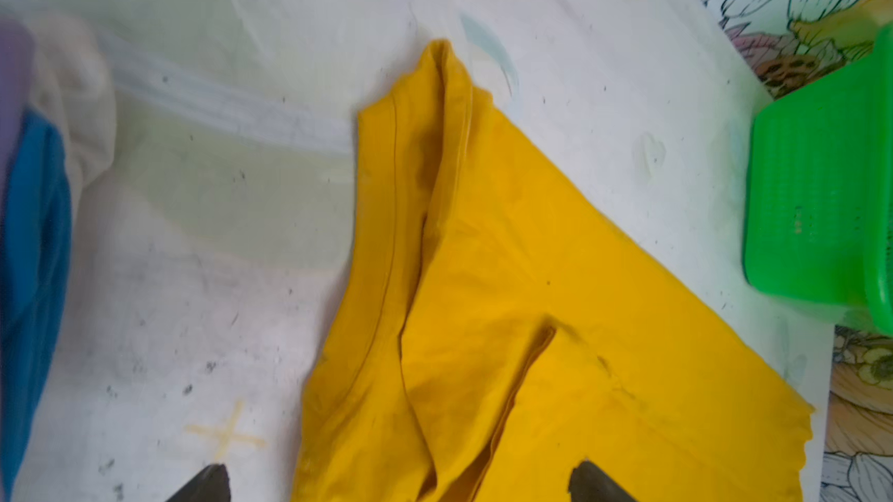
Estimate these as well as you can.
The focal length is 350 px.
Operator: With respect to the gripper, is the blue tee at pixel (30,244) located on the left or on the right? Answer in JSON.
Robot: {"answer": "left"}
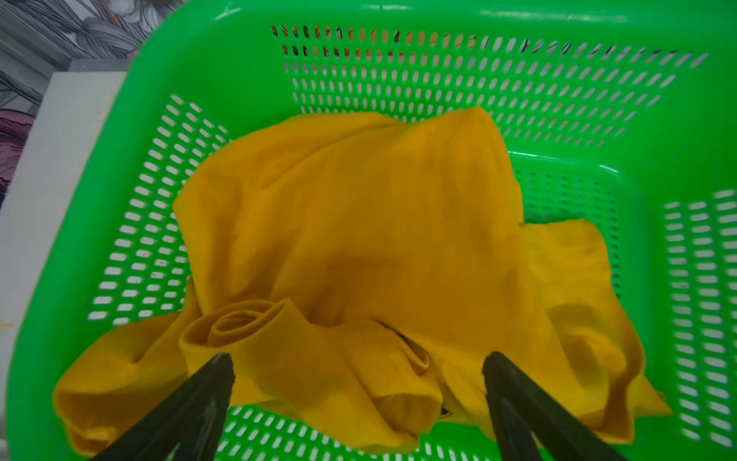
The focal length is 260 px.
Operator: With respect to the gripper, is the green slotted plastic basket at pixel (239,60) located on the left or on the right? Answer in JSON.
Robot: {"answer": "left"}
